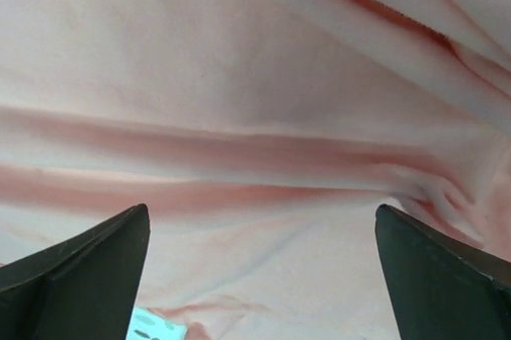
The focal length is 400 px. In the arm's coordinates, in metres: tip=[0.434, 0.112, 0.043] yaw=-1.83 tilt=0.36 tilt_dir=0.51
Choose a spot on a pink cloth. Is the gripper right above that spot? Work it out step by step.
Pink cloth: at (262, 77)
Where the gripper would land: (279, 165)
Offset right in the image: about -0.007 m
Offset up in the image: about 0.042 m
Image right, in the arm's axes = (cos(yaw), sin(yaw)) = (cos(-1.83), sin(-1.83)) = (-0.256, -0.967)
Image up, in the arm's axes = (-sin(yaw), cos(yaw)) = (0.967, -0.256)
Move = offset right * image right + offset up * image up = -0.007 * (-0.256, -0.967) + 0.042 * (0.967, -0.256) = (0.042, -0.004) m
Goal = tip + move = (0.434, 0.112) + (0.042, -0.004) = (0.476, 0.108) m
Distance to move = sqrt(0.042^2 + (-0.004)^2) = 0.042 m
Lined up (within 0.02 m)? 0.042 >= 0.02, so no
